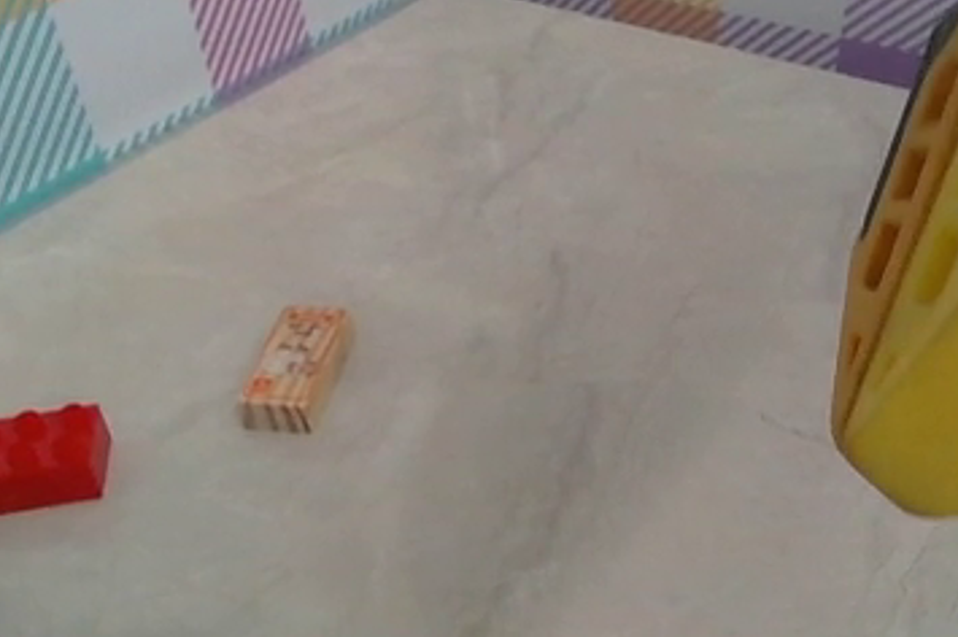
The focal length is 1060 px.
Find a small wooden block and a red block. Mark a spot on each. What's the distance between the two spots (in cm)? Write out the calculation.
Small wooden block: pixel (284, 398), depth ≈ 40.2 cm
Red block: pixel (33, 460), depth ≈ 37.4 cm
Gap across the image ≈ 8.6 cm
Depth gap = 40.2 - 37.4 = 2.8 cm
Straight-line distance = √(gap across the image² + depth gap²) = √(8.6² + 2.8²) = 9.0 cm
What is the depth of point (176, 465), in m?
0.396
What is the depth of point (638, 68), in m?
0.645
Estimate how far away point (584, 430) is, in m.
0.402
